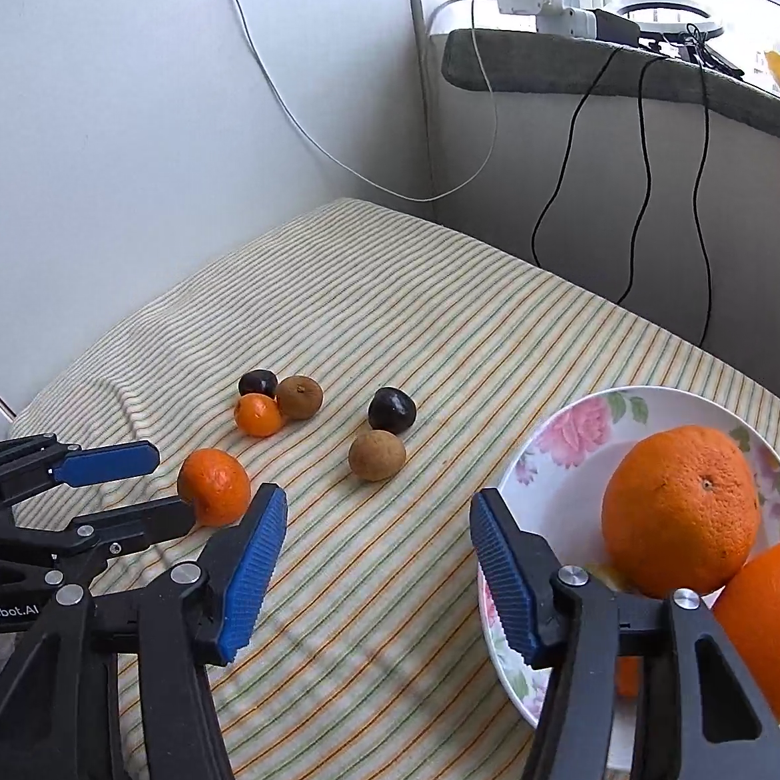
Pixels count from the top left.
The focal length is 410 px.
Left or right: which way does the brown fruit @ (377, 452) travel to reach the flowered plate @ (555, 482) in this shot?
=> right
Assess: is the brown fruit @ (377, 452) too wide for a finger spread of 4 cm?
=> no
